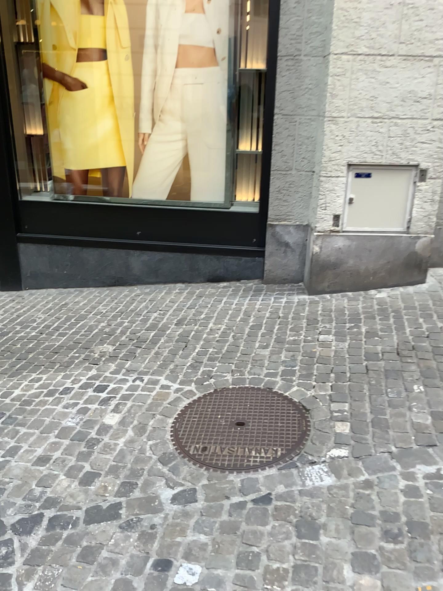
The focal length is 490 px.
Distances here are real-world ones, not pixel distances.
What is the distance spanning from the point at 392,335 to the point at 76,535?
89.8 inches

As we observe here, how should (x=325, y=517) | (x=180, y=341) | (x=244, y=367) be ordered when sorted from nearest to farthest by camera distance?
(x=325, y=517)
(x=244, y=367)
(x=180, y=341)

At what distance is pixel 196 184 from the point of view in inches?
179

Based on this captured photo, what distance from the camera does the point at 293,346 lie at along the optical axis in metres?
3.33

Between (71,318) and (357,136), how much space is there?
108 inches

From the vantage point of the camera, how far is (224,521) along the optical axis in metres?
1.96

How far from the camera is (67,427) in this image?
2.66m

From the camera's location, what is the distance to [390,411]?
2.56 m

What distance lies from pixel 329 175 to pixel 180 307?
1640mm

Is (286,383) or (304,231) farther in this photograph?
(304,231)

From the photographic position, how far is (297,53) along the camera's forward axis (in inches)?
153

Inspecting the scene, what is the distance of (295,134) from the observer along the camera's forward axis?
4.08 meters

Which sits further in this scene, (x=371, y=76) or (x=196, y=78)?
(x=196, y=78)

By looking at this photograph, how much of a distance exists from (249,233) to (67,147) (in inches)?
74.5

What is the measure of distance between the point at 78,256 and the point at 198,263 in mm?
1195

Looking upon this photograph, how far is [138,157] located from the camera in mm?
4531

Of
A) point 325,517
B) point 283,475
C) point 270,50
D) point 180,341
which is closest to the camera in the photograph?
point 325,517

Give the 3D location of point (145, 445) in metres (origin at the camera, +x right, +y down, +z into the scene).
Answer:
(-0.38, 0.79, 2.46)

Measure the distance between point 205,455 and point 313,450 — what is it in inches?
20.5

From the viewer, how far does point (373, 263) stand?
4051mm

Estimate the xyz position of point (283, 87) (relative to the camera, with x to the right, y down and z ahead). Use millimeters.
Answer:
(520, -1653, 4016)

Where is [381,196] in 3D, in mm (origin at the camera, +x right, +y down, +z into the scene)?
(1276, -739, 3893)

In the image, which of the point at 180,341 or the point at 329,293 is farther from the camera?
the point at 329,293
